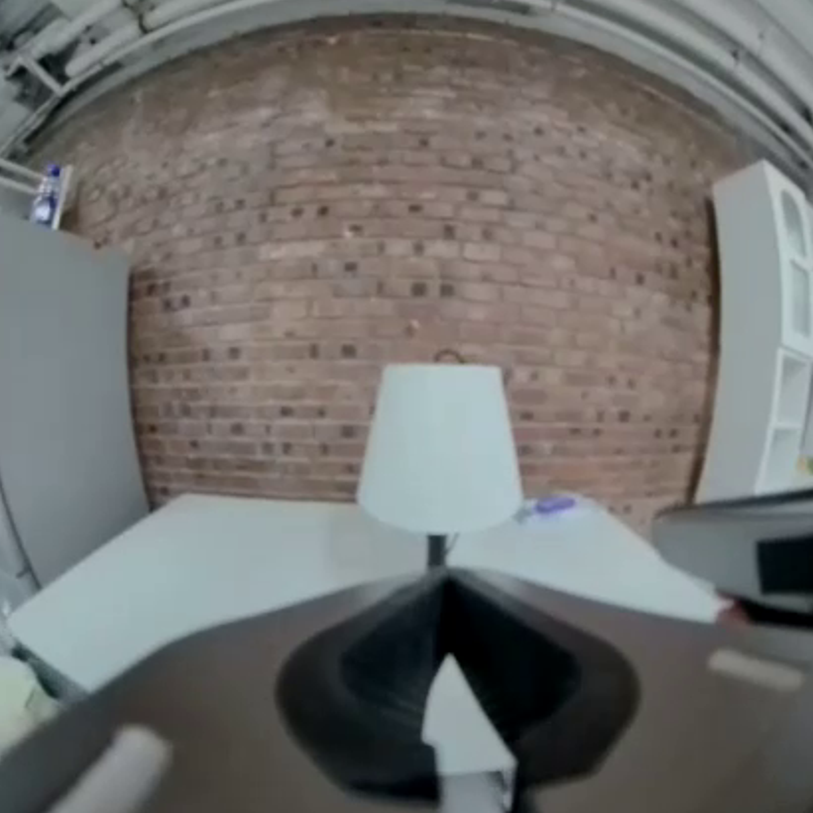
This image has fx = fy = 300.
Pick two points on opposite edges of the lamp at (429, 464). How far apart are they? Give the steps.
Real span ≈ 17.8 cm
Opposite edges: (363, 464), (516, 464)
Apparent span = 516 - 363 = 153 px
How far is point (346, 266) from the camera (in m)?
0.763
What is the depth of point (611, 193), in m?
0.774
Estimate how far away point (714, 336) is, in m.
0.903
